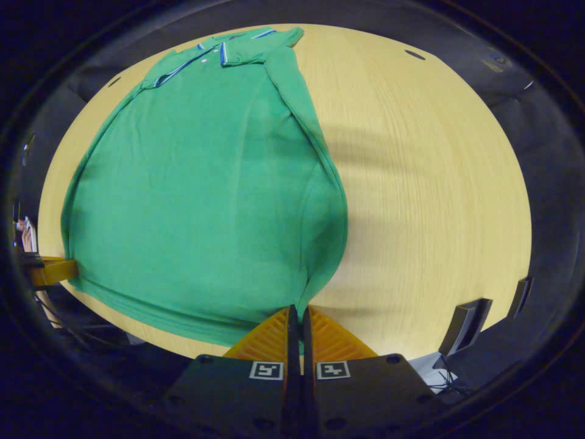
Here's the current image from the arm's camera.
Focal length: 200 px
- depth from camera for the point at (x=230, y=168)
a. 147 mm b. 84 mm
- a. 147 mm
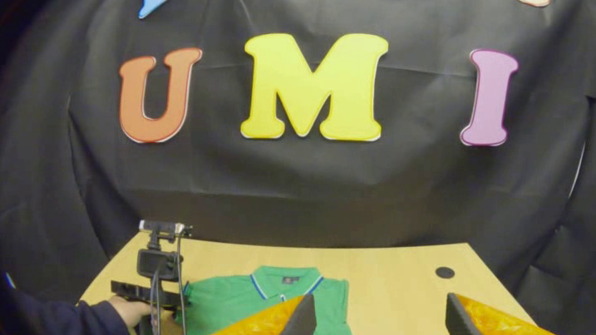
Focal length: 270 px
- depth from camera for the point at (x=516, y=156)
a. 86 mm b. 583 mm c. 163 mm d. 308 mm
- b. 583 mm
